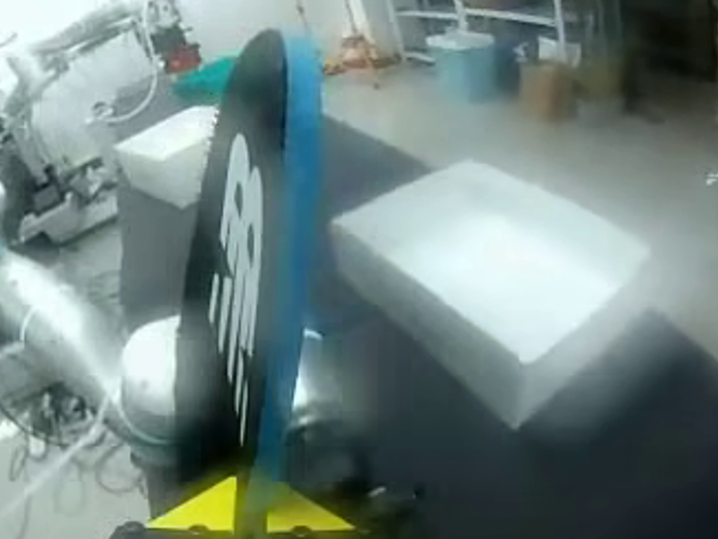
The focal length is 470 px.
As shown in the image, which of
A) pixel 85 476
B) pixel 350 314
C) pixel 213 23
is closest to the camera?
pixel 350 314

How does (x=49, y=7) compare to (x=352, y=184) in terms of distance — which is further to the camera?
(x=49, y=7)

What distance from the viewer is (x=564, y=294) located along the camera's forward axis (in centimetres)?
48.5

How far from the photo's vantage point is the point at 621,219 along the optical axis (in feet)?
6.699

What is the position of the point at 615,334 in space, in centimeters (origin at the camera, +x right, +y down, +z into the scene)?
(33.6, 7.4, 53.5)

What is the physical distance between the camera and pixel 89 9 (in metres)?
1.128

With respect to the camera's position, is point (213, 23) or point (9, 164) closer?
point (9, 164)

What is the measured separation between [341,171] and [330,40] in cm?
404.5

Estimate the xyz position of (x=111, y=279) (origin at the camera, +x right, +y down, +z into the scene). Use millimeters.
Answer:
(-1300, 39, 2221)

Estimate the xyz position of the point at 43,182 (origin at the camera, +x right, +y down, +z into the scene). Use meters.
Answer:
(-2.257, -0.696, 2.799)

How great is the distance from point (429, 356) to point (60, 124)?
388.8cm

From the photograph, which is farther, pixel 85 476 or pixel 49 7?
pixel 49 7

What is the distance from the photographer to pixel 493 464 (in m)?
0.444

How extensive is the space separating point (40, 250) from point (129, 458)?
124.1 cm

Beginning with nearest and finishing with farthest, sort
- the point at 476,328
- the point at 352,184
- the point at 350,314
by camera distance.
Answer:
the point at 476,328 → the point at 350,314 → the point at 352,184

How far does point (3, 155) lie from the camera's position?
2881 millimetres

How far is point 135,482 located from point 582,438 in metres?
1.393

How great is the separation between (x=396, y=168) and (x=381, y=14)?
4.345 metres

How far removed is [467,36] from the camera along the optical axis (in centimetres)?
356.4

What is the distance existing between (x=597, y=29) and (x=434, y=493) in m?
3.402

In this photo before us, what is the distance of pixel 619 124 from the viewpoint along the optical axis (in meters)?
2.891

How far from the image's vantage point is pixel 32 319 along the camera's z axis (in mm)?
448

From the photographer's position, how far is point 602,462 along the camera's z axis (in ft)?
1.368
